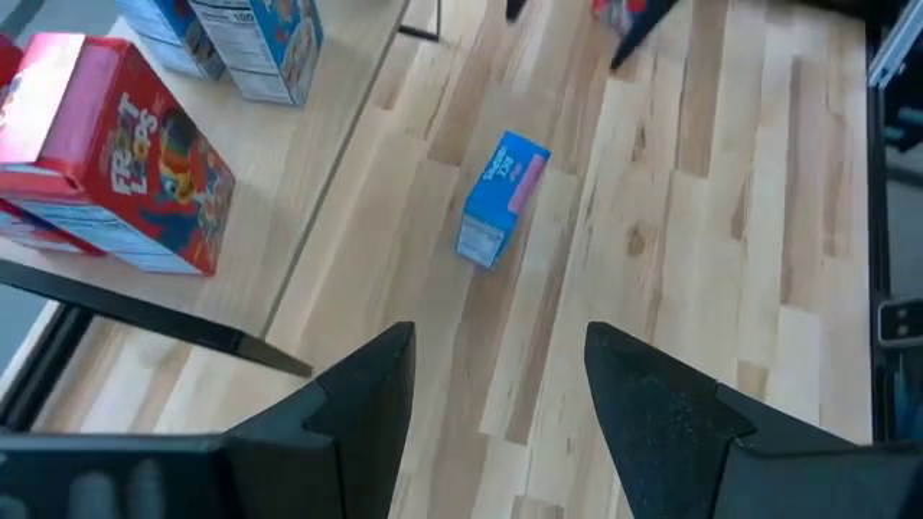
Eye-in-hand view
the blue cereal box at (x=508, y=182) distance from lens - 0.355 meters
